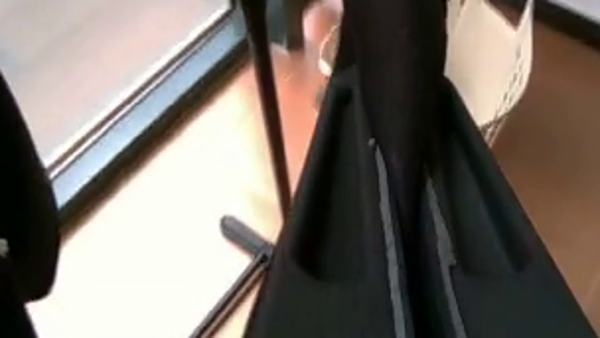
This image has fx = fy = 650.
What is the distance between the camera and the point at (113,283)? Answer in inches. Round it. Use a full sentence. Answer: The camera sees the point at (113,283) at a depth of 53 in.
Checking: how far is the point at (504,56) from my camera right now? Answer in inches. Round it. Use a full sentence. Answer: The camera sees the point at (504,56) at a depth of 50 in.
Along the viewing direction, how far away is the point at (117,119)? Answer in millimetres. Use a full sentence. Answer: In this image, the depth of the point at (117,119) is roughly 1442 mm.
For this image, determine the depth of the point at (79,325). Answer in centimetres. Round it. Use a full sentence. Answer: The point at (79,325) is at a depth of 129 cm.
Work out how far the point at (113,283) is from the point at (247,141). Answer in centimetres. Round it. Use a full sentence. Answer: The point at (113,283) and the point at (247,141) are 42 cm apart.
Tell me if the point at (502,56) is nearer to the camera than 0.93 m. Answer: No
